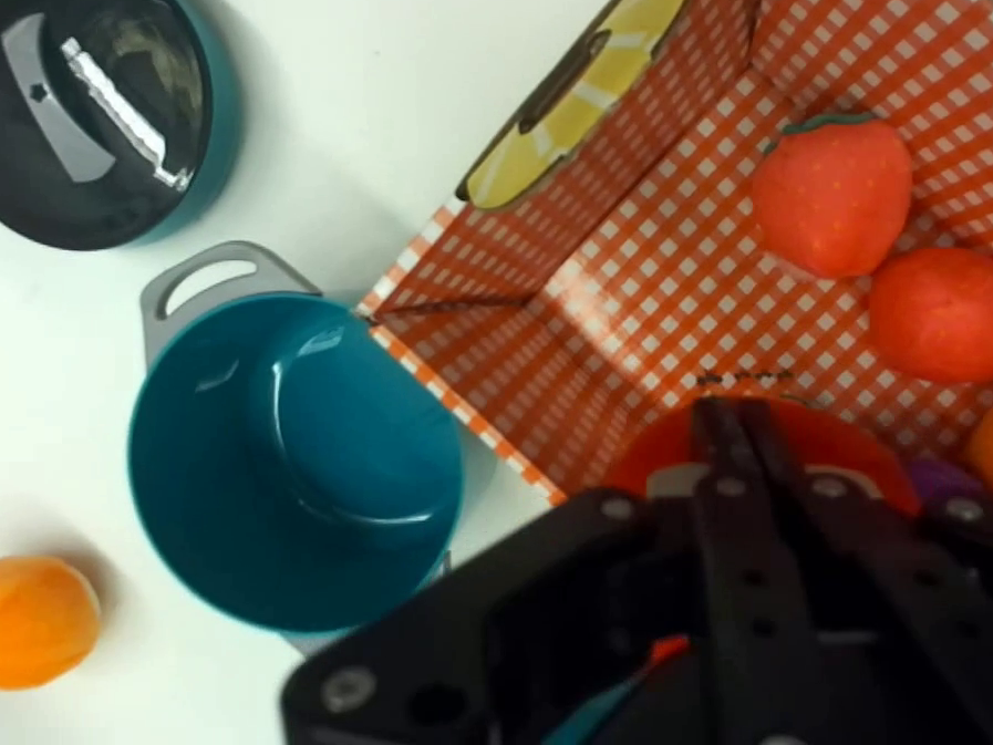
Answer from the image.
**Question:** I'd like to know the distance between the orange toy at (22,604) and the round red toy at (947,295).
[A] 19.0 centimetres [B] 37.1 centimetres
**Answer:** [B]

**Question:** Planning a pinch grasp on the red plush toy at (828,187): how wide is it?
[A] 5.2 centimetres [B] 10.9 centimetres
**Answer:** [A]

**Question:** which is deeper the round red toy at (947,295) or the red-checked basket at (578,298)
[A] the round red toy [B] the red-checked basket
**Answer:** [B]

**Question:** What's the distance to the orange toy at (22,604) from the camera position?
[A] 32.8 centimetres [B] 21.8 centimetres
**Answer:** [A]

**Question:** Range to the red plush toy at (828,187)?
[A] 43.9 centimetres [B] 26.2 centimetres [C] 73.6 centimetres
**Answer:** [B]

